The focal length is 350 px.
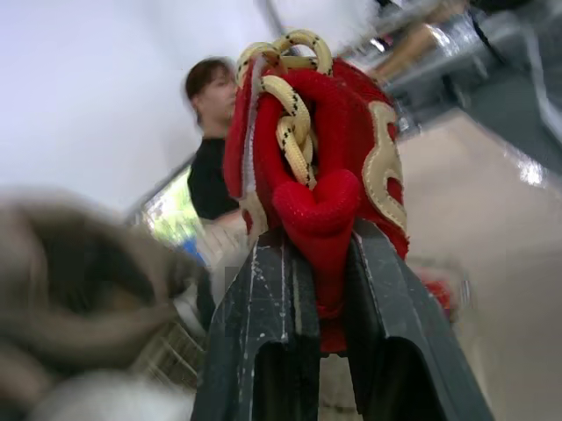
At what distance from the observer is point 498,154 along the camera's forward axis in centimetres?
48.0

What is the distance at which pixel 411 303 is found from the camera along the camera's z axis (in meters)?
0.061

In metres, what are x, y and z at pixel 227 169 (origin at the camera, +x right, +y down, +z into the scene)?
(-0.015, -0.011, 0.100)

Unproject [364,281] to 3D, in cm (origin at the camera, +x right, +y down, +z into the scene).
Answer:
(1.5, 1.3, 6.4)

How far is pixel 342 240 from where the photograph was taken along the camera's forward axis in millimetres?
70

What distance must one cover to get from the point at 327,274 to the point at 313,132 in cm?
4.0

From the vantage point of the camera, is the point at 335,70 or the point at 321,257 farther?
the point at 335,70

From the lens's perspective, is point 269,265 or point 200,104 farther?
point 200,104

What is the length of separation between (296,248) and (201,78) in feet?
3.699

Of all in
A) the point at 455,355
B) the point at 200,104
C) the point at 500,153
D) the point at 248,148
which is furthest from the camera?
the point at 200,104

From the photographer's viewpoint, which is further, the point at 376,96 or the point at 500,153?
the point at 500,153

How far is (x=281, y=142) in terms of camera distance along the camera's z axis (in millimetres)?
86

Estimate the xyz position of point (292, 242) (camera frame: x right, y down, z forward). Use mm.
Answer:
(2, 7, 73)

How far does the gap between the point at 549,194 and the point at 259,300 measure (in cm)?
42.7

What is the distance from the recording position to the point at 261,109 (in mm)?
91

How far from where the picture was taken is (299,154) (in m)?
0.085

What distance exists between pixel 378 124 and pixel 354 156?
23mm

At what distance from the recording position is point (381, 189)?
0.100 metres

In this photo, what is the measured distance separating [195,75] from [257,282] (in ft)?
3.777

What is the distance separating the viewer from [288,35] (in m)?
0.117

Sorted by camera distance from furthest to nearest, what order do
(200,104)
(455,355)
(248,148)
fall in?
1. (200,104)
2. (248,148)
3. (455,355)

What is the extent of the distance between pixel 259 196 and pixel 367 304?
0.041m

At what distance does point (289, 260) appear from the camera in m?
0.070
